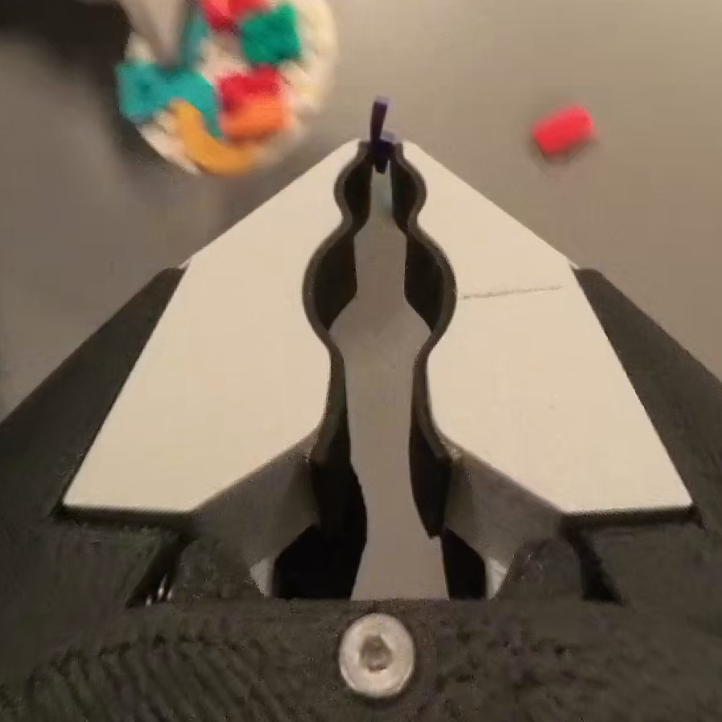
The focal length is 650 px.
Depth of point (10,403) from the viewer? 23 cm.
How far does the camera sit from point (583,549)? I'd say 7 cm.
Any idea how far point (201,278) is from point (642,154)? My estimate is 15 cm.
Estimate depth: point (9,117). About 23 cm from the camera.
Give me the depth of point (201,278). 10 cm.
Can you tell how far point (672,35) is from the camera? Depth: 18 cm.
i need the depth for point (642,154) 18 cm, roughly.
